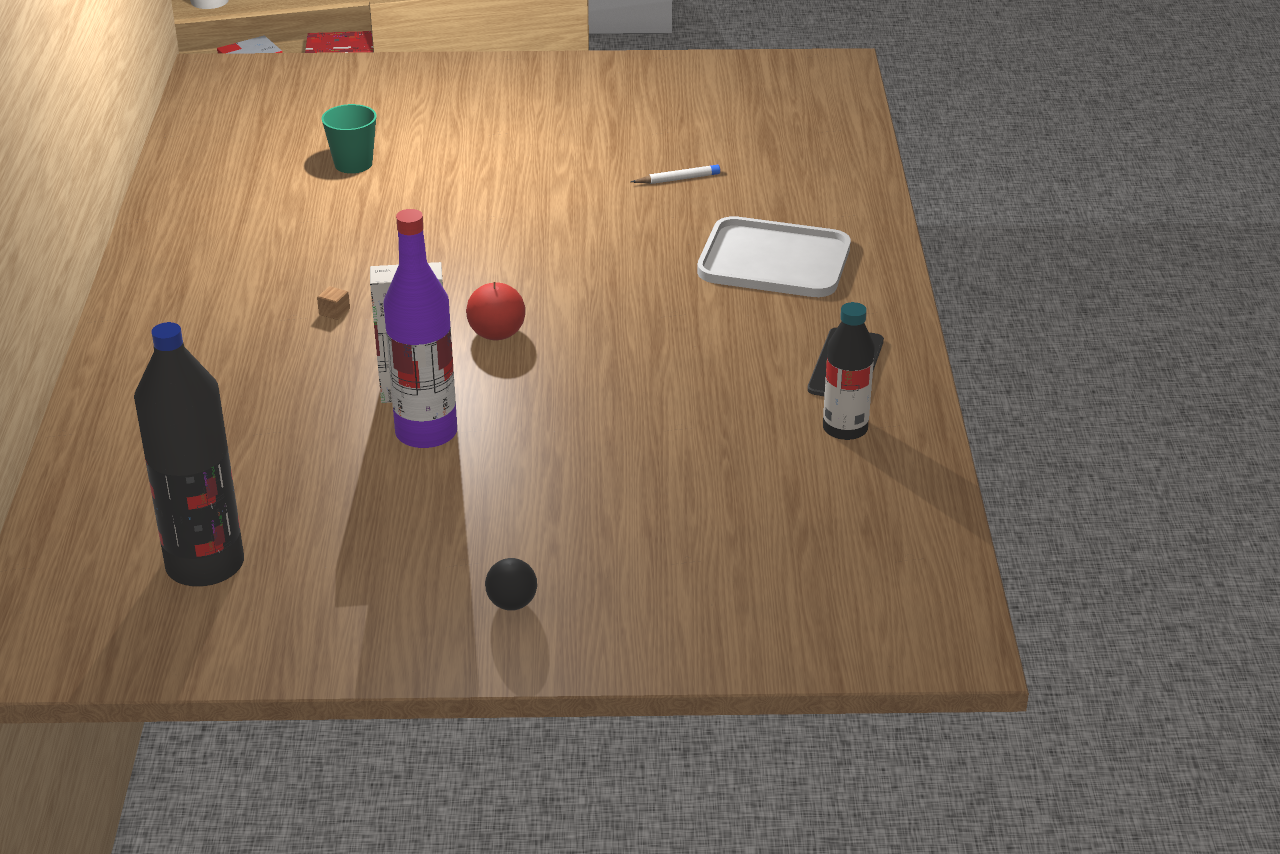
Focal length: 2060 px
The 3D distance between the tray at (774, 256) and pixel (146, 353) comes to 0.85 metres.
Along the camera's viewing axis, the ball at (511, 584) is 2.20 metres out.
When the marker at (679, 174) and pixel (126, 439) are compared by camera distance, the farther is the marker at (679, 174).
